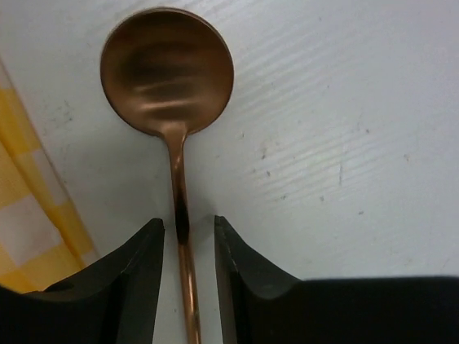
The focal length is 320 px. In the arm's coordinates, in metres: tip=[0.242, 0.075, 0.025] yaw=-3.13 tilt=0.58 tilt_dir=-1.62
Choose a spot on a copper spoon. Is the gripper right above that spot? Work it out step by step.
Copper spoon: pixel (167, 70)
Spot straight below the gripper: (188, 223)
Offset right in the picture ≈ -0.006 m
Offset up in the picture ≈ 0.067 m
Picture right, in the arm's axes = (cos(yaw), sin(yaw)) = (cos(-3.13), sin(-3.13)) = (-1.000, -0.012)
Picture up, in the arm's axes = (-sin(yaw), cos(yaw)) = (0.012, -1.000)
Move = offset right · picture right + offset up · picture up = -0.006 · (-1.000, -0.012) + 0.067 · (0.012, -1.000) = (0.007, -0.067) m
New position = tip + move = (0.242, 0.075) + (0.007, -0.067) = (0.249, 0.008) m
Length of the move = √(0.007² + (-0.067)²) = 0.067 m
Lined up (within 0.02 m)? 0.067 ≥ 0.02, so no
